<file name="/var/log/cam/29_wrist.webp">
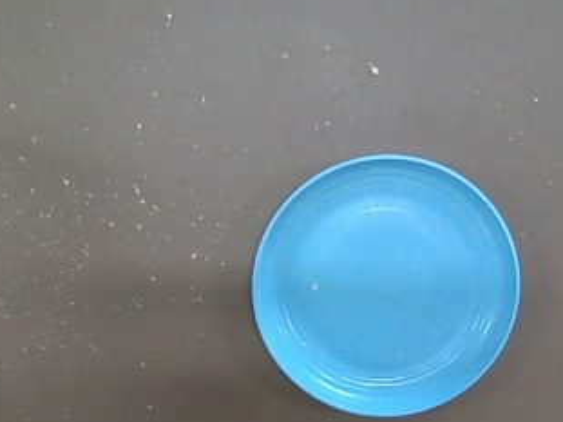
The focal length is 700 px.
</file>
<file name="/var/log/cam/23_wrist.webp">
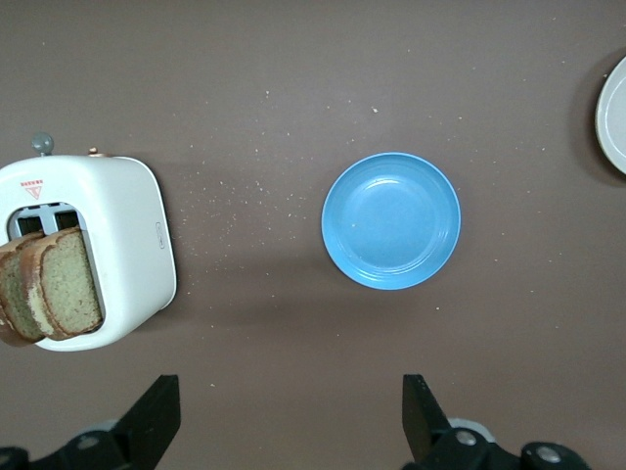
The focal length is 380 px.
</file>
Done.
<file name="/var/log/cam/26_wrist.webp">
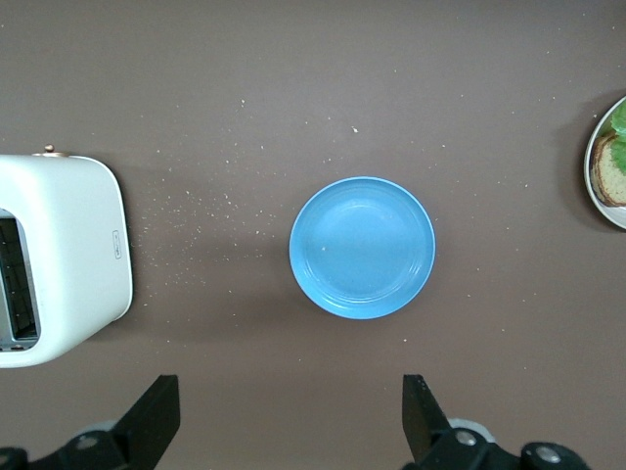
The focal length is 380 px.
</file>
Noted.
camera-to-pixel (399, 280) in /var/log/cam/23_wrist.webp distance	22.1 inches.
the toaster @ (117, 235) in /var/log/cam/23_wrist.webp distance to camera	16.7 inches.
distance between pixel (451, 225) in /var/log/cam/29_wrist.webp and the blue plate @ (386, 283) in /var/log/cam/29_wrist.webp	2.6 inches.
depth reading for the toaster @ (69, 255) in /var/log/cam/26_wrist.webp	15.7 inches.
